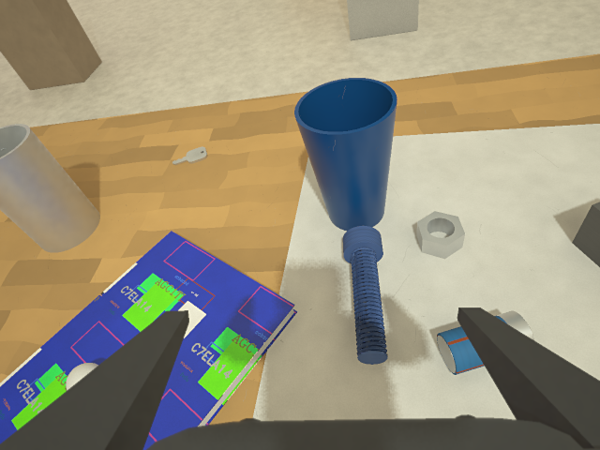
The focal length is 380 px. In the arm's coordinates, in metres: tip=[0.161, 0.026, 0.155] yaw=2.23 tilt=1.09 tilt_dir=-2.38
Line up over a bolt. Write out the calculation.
Bolt: at (367, 292)
Spot straight below the gripper: (356, 431)
Error right in the picture ~ 0.018 m
Error up in the picture ~ 0.082 m
Picture right, in the arm's axes = (cos(yaw), sin(yaw)) = (cos(2.23), sin(2.23)) = (-0.612, 0.790)
Picture up, in the arm's axes = (-sin(yaw), cos(yaw)) = (-0.790, -0.612)
Move = error right * picture right + error up * picture up = 0.018 * (-0.612, 0.790) + 0.082 * (-0.790, -0.612) = (-0.076, -0.036) m
Goal = tip + move = (0.161, 0.026) + (-0.076, -0.036) = (0.085, -0.010) m
Length of the move = sqrt((-0.076)**2 + (-0.036)**2) = 0.084 m
Lined up already (within 0.02 m)? 0.084 >= 0.02, so no
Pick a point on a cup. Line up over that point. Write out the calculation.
Cup: at (352, 153)
Spot straight below the gripper: (356, 431)
Error right in the picture ~ 0.021 m
Error up in the picture ~ 0.149 m
Picture right, in the arm's axes = (cos(yaw), sin(yaw)) = (cos(2.23), sin(2.23)) = (-0.612, 0.790)
Picture up, in the arm's axes = (-sin(yaw), cos(yaw)) = (-0.790, -0.612)
Move = error right * picture right + error up * picture up = 0.021 * (-0.612, 0.790) + 0.149 * (-0.790, -0.612) = (-0.131, -0.075) m
Goal = tip + move = (0.161, 0.026) + (-0.131, -0.075) = (0.030, -0.049) m
Length of the move = sqrt((-0.131)**2 + (-0.075)**2) = 0.151 m
Lined up already (within 0.02 m)? 0.151 >= 0.02, so no
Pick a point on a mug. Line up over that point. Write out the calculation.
Mug: at (41, 193)
Spot straight below the gripper: (356, 431)
Error right in the picture ~ -0.259 m
Error up in the picture ~ 0.197 m
Picture right, in the arm's axes = (cos(yaw), sin(yaw)) = (cos(2.23), sin(2.23)) = (-0.612, 0.790)
Picture up, in the arm's axes = (-sin(yaw), cos(yaw)) = (-0.790, -0.612)
Move = error right * picture right + error up * picture up = -0.259 * (-0.612, 0.790) + 0.197 * (-0.790, -0.612) = (0.003, -0.325) m
Goal = tip + move = (0.161, 0.026) + (0.003, -0.325) = (0.164, -0.299) m
Length of the move = sqrt(0.003**2 + (-0.325)**2) = 0.325 m
Lined up already (within 0.02 m)? 0.325 >= 0.02, so no
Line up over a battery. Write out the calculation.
Battery: at (462, 350)
Spot straight below the gripper: (356, 431)
Error right in the picture ~ 0.069 m
Error up in the picture ~ 0.034 m
Picture right, in the arm's axes = (cos(yaw), sin(yaw)) = (cos(2.23), sin(2.23)) = (-0.612, 0.790)
Picture up, in the arm's axes = (-sin(yaw), cos(yaw)) = (-0.790, -0.612)
Move = error right * picture right + error up * picture up = 0.069 * (-0.612, 0.790) + 0.034 * (-0.790, -0.612) = (-0.069, 0.034) m
Goal = tip + move = (0.161, 0.026) + (-0.069, 0.034) = (0.092, 0.060) m
Length of the move = sqrt((-0.069)**2 + 0.034**2) = 0.077 m
Lined up already (within 0.02 m)? 0.077 >= 0.02, so no
